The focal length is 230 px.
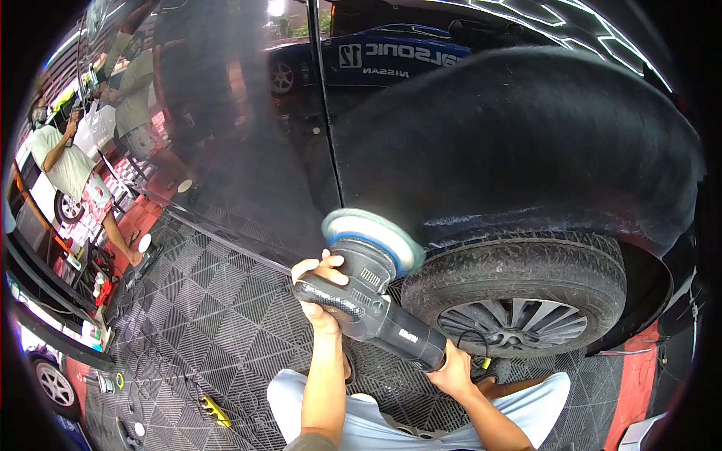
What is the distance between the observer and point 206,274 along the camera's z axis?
3.403 feet

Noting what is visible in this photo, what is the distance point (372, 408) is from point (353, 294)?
357 mm

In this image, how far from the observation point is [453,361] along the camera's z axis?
13.45 inches

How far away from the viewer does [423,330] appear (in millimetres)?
326

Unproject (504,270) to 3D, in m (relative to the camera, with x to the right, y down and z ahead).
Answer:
(0.241, 0.060, 0.327)

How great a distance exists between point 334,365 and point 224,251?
106.6 centimetres

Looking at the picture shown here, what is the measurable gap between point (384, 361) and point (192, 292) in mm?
1039

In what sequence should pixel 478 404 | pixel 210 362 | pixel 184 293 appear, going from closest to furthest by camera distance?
pixel 478 404 < pixel 210 362 < pixel 184 293

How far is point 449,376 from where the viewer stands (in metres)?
0.335

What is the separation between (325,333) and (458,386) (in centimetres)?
26.3

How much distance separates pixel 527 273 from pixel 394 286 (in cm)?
37.5

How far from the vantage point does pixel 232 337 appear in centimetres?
85.4

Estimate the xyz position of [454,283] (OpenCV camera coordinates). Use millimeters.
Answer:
(179, 94, 406)

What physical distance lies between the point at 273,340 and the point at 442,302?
0.726 meters

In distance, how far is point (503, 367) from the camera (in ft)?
2.152

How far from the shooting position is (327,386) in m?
0.299

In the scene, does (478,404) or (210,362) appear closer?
(478,404)

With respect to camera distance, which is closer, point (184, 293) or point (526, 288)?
point (526, 288)

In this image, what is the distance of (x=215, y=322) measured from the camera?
88.7 centimetres

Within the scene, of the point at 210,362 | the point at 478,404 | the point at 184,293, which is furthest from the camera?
the point at 184,293

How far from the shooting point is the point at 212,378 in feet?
2.432

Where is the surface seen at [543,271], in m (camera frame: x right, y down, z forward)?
(0.297, 0.060, 0.284)
